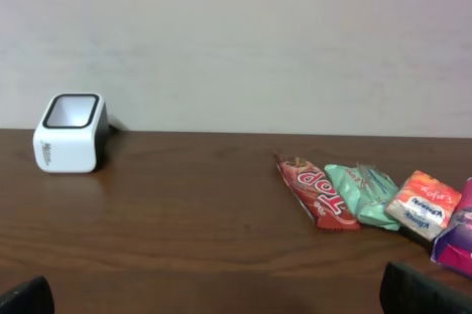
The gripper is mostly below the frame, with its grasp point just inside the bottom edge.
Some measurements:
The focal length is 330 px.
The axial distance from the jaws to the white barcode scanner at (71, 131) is 373mm.
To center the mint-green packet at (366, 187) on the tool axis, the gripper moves 192mm right and 103mm down.
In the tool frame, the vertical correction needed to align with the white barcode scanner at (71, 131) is 57mm down.
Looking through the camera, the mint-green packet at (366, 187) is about 399mm away.
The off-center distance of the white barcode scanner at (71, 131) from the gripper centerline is 195mm left.
